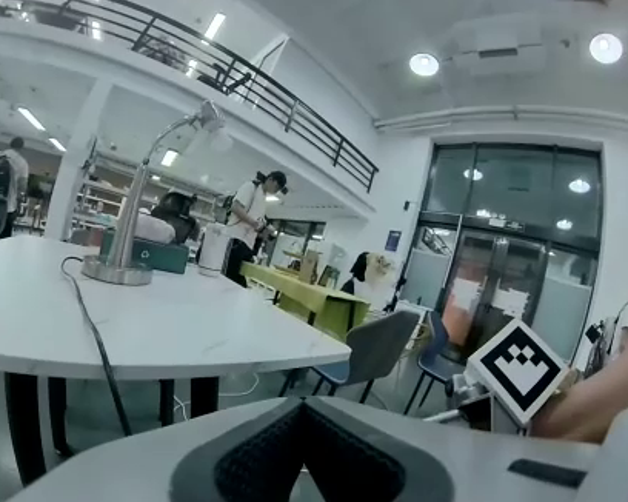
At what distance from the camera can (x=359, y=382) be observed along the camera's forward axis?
1003 mm

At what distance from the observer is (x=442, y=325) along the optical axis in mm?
1707

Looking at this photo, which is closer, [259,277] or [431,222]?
[259,277]

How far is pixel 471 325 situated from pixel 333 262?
3.21 meters

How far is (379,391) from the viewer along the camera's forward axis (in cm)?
191.5

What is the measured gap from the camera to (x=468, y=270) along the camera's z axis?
3990 millimetres

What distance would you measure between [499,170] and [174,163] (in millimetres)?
6500

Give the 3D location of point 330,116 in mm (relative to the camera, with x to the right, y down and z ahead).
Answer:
(349, -2781, 4576)

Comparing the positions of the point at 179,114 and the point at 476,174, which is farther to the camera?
the point at 476,174

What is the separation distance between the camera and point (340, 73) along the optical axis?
14.753 feet

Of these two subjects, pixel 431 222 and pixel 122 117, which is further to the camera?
pixel 431 222

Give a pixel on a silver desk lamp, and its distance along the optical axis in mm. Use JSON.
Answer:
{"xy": [126, 250], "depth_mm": 393}

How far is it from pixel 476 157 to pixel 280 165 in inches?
160.72

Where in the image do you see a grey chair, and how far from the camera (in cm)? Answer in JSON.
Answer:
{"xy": [368, 347], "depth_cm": 93.1}

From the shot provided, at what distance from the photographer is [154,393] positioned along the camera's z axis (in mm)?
954

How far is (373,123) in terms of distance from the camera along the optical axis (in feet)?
18.15

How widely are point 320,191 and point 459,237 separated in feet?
9.39

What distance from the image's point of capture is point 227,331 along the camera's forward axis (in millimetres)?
310

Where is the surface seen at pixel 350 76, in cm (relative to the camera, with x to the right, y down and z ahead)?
(81.8, -386.0, 462.8)
